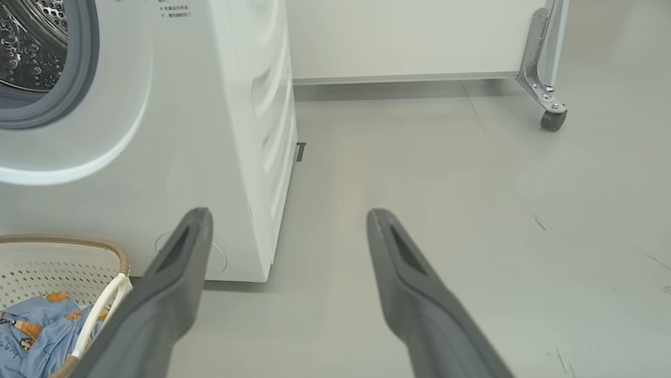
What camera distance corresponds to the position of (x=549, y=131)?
1030mm

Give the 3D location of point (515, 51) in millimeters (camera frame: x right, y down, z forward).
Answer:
(441, -344, 1086)

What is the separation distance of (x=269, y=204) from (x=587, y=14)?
176.8 cm

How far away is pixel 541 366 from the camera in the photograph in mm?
545

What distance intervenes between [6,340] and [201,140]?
1.226 ft

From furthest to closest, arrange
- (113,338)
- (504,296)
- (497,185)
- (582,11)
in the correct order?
(582,11), (497,185), (504,296), (113,338)

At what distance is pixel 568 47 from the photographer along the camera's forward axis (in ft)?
4.807

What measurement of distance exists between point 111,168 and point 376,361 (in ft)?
1.430

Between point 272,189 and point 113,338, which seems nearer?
point 113,338

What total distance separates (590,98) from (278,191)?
0.927 meters

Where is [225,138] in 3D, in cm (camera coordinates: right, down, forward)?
(-12.7, -6.0, 44.5)

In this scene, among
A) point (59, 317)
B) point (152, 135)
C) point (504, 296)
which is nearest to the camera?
point (152, 135)

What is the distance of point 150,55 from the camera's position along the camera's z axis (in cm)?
39.0

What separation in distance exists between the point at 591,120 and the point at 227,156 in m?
0.973

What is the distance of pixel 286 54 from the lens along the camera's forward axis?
81.8 centimetres

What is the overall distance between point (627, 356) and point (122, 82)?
0.722m

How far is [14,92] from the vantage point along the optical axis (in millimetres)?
469

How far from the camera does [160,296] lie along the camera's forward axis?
0.248ft

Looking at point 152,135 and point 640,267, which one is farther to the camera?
point 640,267

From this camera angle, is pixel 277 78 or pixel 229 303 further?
pixel 277 78

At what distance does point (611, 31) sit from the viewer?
1591mm

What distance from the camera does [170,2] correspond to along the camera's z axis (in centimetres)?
35.8

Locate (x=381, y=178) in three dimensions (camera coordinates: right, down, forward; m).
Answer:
(0.095, -0.024, 0.886)
